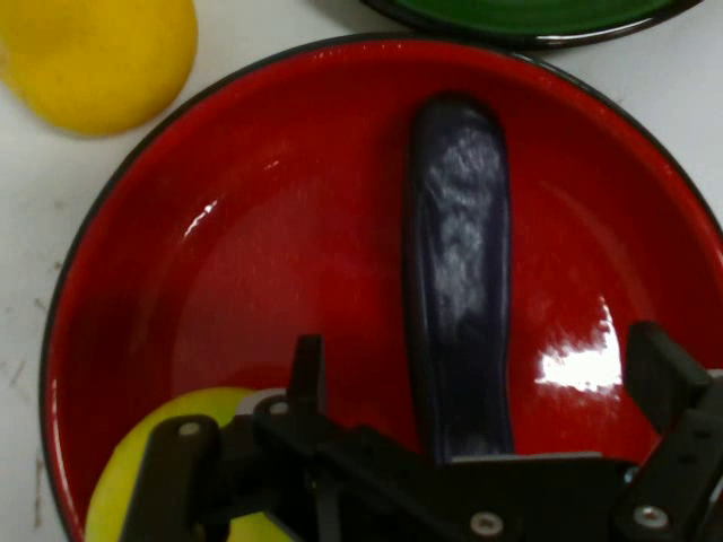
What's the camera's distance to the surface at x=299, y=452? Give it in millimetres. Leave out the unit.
122

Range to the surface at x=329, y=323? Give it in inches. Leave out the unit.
10

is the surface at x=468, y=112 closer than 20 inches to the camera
yep

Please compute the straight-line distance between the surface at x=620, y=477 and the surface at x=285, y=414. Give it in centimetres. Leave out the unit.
6

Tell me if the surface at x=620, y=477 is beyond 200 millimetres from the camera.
nope

